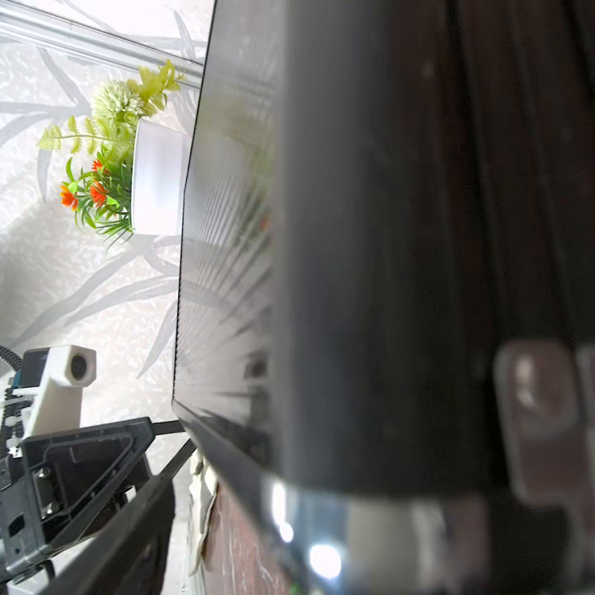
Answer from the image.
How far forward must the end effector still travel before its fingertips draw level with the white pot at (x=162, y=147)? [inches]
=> The white pot lies ahead of the gripper tips, along the gripper axis, by 13.5 inches.
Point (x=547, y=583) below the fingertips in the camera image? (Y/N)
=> Y.
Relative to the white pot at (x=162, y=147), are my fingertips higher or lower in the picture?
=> In the picture, the fingertips appear lower than the white pot at (x=162, y=147).
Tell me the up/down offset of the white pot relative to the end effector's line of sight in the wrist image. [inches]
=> The up/down move of the end effector in its own frame that lines it up with the white pot is 2.5 inches up.
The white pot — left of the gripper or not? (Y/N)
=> Y.
